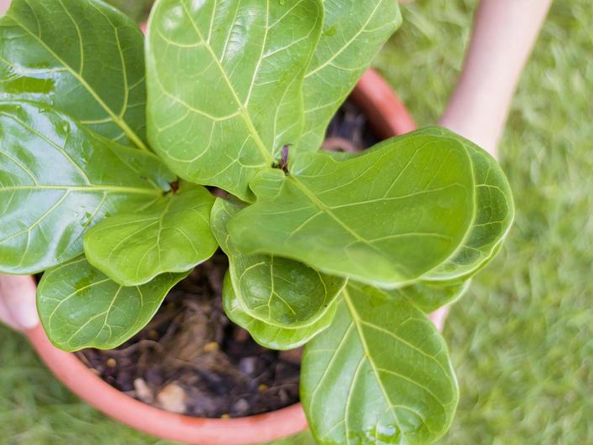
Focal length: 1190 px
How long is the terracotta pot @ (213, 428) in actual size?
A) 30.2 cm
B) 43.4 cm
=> A) 30.2 cm
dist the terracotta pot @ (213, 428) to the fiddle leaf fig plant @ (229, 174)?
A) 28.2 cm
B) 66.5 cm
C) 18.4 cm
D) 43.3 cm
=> A) 28.2 cm
